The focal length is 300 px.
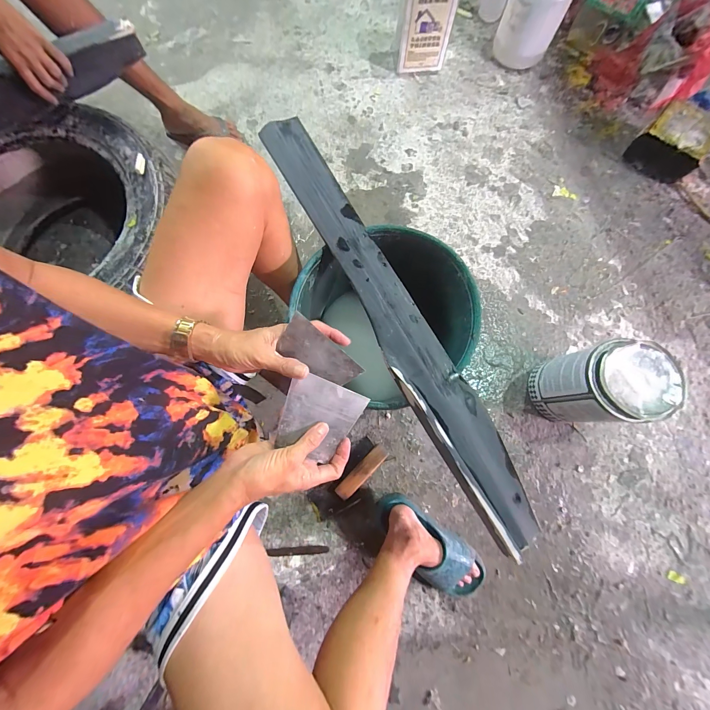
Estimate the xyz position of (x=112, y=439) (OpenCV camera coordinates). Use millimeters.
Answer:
(-201, 69, 247)

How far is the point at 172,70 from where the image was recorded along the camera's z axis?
1.01 metres

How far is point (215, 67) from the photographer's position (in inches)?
39.28

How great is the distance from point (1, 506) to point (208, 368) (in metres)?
0.28

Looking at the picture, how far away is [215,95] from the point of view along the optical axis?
3.196 feet

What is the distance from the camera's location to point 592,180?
91.0 centimetres

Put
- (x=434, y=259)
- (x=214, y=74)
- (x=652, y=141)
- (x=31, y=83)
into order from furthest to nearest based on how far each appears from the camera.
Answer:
(x=214, y=74) > (x=652, y=141) > (x=31, y=83) > (x=434, y=259)

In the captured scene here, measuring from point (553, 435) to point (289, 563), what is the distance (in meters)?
0.70

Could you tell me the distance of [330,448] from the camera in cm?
37.9

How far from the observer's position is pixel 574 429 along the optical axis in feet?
2.46

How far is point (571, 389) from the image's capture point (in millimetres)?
623

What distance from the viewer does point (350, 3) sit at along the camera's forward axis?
42.16 inches

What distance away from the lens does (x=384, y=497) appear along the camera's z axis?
704mm

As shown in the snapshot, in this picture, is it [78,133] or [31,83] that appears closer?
[31,83]

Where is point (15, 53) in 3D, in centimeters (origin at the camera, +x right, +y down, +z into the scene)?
(-63.6, -56.4, 55.8)

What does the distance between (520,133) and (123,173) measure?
1.13 meters

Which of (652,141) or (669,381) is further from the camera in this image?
(652,141)

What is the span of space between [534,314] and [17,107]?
1.30m

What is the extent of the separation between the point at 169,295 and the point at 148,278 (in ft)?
0.11

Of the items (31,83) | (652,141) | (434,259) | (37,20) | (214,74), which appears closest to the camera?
(434,259)

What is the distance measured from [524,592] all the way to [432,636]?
0.755 ft

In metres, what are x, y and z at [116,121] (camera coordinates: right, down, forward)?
(-0.536, -0.525, 0.671)
